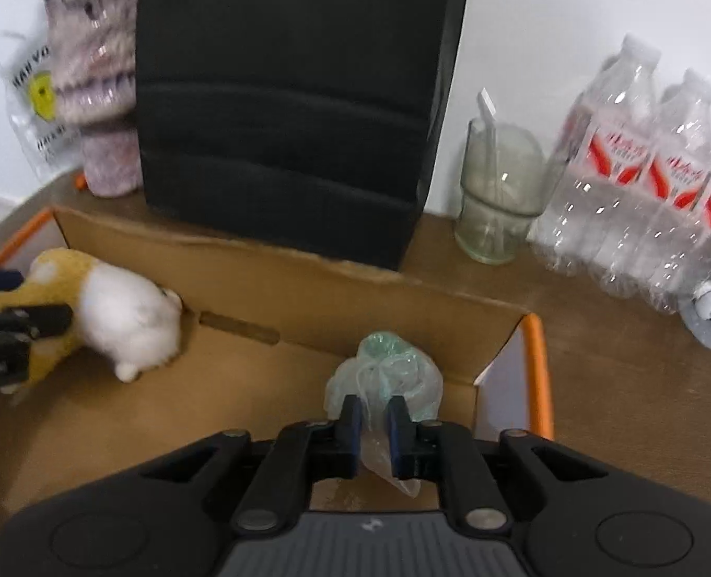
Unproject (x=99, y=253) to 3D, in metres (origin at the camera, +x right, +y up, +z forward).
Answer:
(-0.180, 0.027, 0.230)

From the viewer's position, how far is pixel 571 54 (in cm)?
24.0

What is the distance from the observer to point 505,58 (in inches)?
10.42

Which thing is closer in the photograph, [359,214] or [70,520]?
[70,520]

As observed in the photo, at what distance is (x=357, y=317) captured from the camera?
0.213 m

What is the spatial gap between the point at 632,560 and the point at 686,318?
1.308 ft

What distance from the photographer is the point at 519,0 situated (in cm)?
22.6

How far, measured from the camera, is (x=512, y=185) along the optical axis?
0.306 m

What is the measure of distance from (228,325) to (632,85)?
1.138 ft

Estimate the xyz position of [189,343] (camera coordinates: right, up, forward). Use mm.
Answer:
(-105, -34, 229)

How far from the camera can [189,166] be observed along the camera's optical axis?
0.297m

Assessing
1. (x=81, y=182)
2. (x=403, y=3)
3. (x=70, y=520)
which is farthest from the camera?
(x=81, y=182)

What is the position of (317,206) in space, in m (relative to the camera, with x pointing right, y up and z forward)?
(-0.028, 0.061, 0.283)

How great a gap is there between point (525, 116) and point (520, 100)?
0.015m

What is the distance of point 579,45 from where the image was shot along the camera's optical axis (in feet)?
0.759

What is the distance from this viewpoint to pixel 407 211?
0.853 feet

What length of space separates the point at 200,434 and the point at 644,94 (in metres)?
0.388

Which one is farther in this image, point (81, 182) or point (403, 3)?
point (81, 182)

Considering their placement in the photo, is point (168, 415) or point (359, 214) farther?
point (359, 214)

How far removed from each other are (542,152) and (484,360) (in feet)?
0.686

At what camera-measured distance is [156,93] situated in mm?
261

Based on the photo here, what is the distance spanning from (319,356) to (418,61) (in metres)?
0.184

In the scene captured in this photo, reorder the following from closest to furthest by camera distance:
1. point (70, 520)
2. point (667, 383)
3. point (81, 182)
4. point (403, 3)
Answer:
point (70, 520)
point (403, 3)
point (667, 383)
point (81, 182)
